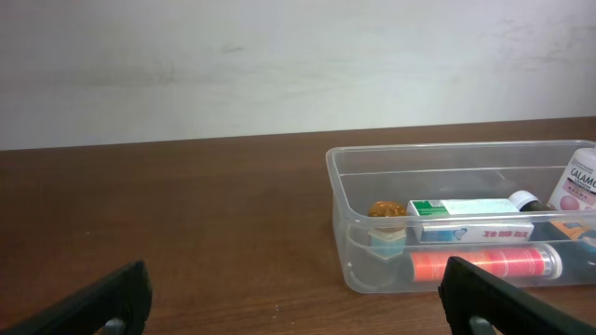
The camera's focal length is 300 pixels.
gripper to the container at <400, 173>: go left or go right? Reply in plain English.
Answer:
Measured against the claw, the container at <400, 173> lies right.
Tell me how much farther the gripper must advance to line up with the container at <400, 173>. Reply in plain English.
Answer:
The gripper's remaining advance to be level with the container at <400, 173> is 0.249 metres.
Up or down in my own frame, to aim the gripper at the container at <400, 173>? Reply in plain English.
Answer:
For pointing at the container at <400, 173>, the required vertical shift in the gripper's frame is down.
